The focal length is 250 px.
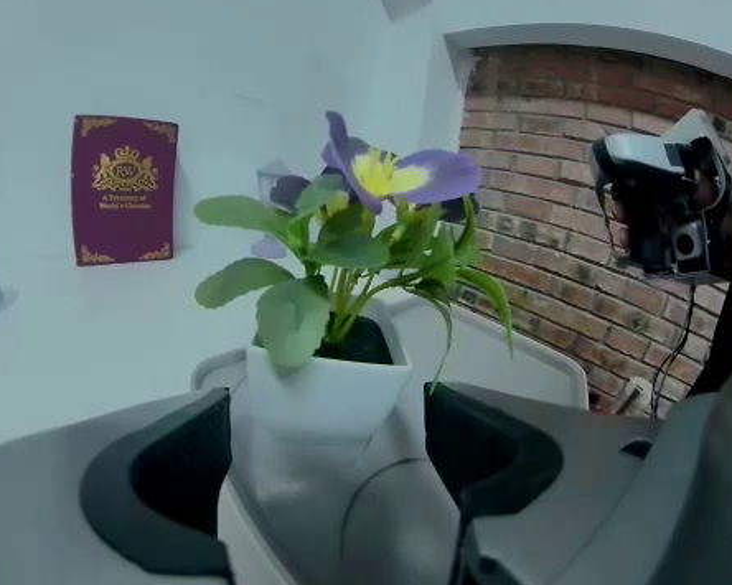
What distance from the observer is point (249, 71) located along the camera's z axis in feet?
1.086

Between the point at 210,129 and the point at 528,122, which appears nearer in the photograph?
the point at 210,129

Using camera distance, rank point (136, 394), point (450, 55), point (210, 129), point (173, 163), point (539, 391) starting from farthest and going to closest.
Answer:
point (450, 55)
point (210, 129)
point (173, 163)
point (539, 391)
point (136, 394)

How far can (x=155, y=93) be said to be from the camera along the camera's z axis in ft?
0.778

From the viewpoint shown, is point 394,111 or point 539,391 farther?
point 394,111

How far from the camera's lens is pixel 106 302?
189mm

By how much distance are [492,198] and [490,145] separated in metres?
0.154

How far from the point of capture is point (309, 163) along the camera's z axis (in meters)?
0.511

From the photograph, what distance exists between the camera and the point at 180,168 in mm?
325

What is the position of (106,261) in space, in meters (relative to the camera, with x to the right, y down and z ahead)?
(-0.378, -0.038, 0.248)

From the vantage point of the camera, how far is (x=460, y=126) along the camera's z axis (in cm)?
65.5

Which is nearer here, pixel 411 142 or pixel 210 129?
pixel 210 129

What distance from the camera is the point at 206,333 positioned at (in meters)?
0.206

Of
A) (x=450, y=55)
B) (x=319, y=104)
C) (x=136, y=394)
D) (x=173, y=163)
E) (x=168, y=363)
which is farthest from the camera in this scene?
(x=450, y=55)

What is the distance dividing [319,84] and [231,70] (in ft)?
0.676

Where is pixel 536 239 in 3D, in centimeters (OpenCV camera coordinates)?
(45.4, -12.9, 59.7)

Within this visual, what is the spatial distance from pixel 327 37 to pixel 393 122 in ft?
0.888

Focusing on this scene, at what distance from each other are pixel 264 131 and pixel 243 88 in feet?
0.309

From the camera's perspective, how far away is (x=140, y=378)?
0.434ft

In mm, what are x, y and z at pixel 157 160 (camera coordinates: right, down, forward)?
(-298, -189, 254)

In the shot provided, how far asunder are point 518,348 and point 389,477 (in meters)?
0.238

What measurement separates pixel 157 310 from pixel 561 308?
2.686 ft

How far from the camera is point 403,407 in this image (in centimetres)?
16.6
